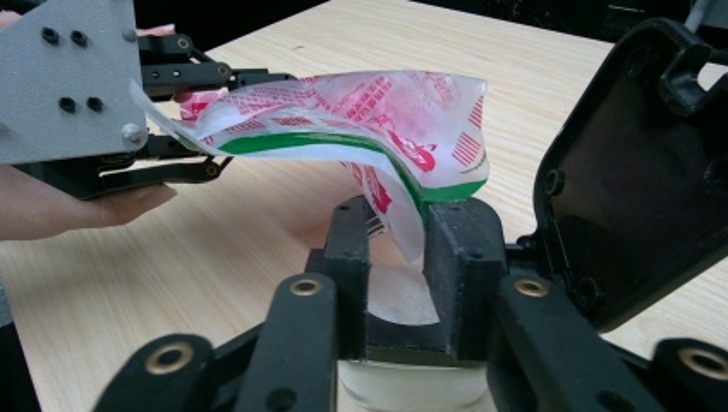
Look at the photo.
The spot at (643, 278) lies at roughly 9.1 cm from the camera.
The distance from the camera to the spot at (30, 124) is 11.3 cm.
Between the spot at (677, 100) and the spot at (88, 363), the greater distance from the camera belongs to the spot at (88, 363).
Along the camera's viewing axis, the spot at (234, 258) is 26.3 cm out.
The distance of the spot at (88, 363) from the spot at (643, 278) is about 27.5 cm.
